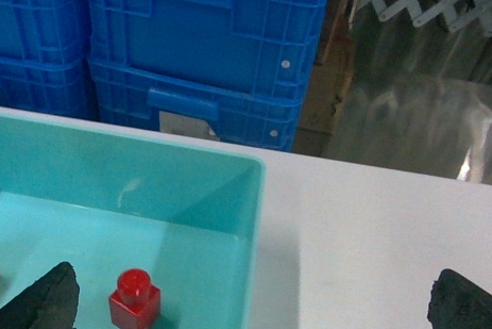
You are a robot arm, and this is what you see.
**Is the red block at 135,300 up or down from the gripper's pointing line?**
down

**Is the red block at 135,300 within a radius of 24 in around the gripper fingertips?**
yep

